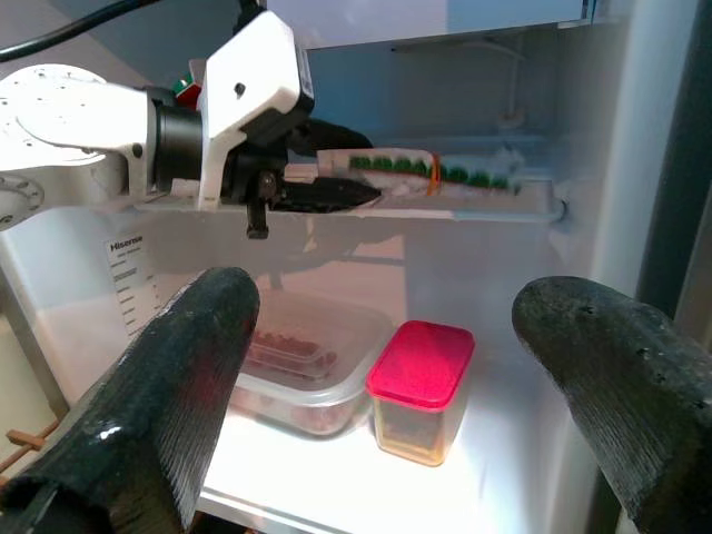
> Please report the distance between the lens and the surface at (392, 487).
0.309 meters.
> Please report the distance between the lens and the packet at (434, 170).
0.279 meters.
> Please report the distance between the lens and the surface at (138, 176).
0.219 meters.
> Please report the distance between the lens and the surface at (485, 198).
0.286 meters.
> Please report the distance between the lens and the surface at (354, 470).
0.325 meters.
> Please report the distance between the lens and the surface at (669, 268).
0.145 meters.
